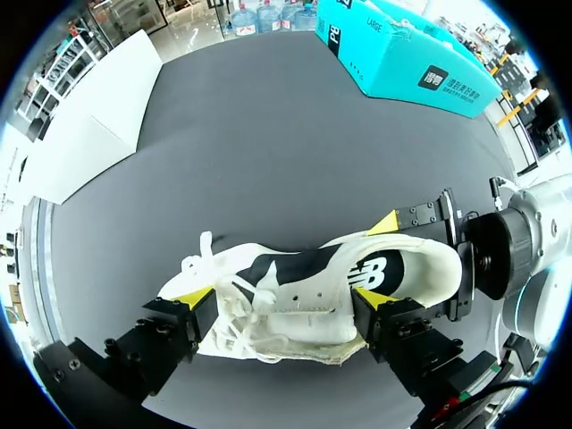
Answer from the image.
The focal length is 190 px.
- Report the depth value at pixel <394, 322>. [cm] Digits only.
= 5.9
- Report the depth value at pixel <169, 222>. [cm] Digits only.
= 21.2
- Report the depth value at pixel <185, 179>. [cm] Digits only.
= 22.2
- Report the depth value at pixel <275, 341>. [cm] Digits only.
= 10.4
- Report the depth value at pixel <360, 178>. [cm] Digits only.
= 22.0
